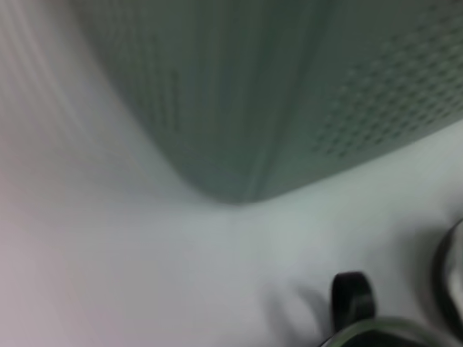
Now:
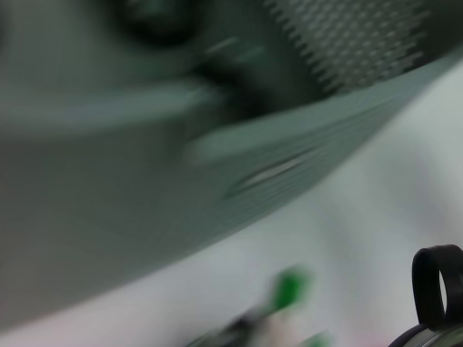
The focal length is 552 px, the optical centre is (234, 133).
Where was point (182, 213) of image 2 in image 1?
[433, 78]
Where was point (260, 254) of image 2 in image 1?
out of view
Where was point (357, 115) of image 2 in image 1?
out of view
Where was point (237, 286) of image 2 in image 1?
out of view
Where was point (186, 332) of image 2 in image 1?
[430, 216]
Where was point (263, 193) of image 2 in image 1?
out of view
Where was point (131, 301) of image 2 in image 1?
[365, 185]
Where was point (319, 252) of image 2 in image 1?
out of view
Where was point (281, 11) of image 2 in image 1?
out of view
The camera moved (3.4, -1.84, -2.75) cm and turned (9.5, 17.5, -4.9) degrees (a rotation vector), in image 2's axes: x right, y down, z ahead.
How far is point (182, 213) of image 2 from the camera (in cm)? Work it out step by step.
In image 1: (433, 78)
Lens distortion: small
Corrected for the turn = (433, 78) rotated by (-9.5, -17.5, 4.9) degrees = (256, 180)
Shift in x = 256 - 182 = 74 px
Pixels from centre = 256 - 234 = 22 px
Depth = (focal length * move right - pixels from centre * move ahead) / shift = (552 * 3.4 - 22 * (-2.75)) / 74 = (1876.8 - (-60.5)) / 74 = 1937.3 / 74 = 26.2 cm
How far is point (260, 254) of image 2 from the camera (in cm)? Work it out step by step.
In image 1: out of view, so can't triangulate
Depth: about 38.5 cm
